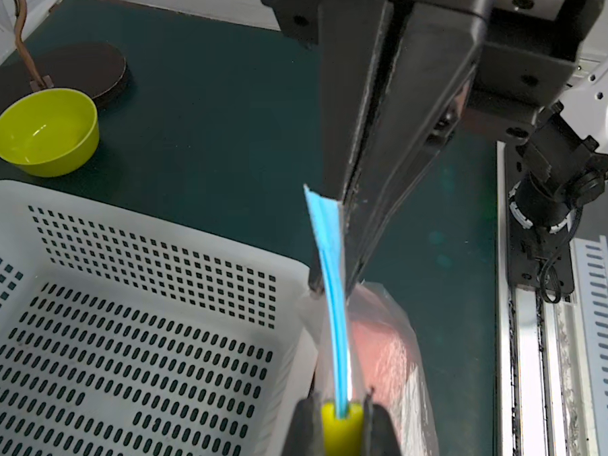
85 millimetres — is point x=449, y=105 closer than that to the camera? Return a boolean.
false
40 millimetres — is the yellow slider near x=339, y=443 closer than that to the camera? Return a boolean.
false
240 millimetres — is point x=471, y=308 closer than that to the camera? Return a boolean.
false
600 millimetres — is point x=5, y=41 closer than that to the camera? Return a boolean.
true
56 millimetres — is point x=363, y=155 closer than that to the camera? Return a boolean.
false
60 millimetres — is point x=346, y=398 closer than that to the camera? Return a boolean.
false
